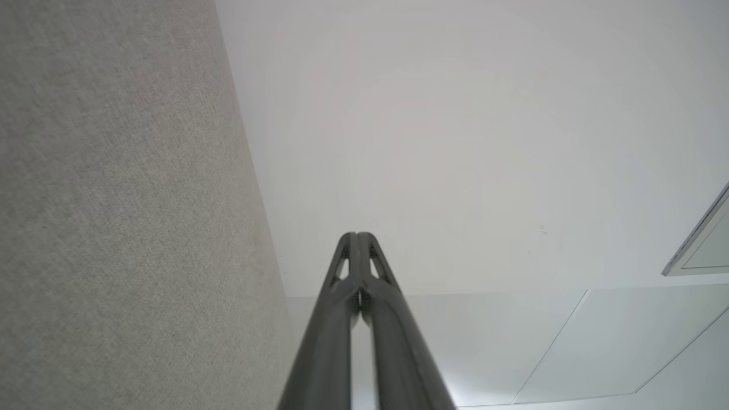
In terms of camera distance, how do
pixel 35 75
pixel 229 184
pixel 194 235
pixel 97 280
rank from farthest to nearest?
pixel 229 184 > pixel 194 235 > pixel 97 280 > pixel 35 75

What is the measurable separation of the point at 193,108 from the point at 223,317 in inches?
8.05

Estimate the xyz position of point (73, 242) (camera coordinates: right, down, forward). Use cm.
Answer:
(-14.9, 2.0, 14.2)

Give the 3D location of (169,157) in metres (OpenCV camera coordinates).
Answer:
(-0.149, -0.036, 0.216)

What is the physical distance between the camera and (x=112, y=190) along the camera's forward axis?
16.5 centimetres

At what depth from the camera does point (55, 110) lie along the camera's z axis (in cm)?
13.2

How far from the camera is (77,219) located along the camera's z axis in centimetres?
14.4

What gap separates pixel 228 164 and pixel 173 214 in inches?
4.31

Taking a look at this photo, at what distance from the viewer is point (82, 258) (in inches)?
5.76

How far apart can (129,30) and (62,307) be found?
0.170 metres

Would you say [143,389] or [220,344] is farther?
[220,344]

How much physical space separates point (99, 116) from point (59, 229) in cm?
6.6

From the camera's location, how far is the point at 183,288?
0.229m

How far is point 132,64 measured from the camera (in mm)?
180

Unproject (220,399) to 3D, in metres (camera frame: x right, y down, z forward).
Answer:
(-0.144, 0.194, 0.286)

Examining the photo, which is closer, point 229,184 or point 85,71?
point 85,71

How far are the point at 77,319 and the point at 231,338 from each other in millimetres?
186

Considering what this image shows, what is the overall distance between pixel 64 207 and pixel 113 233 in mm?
33

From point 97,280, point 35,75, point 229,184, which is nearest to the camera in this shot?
point 35,75

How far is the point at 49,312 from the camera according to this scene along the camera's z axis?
5.14 inches

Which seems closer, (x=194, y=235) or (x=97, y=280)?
(x=97, y=280)

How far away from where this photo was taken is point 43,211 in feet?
0.416

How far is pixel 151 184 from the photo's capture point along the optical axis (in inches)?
7.75
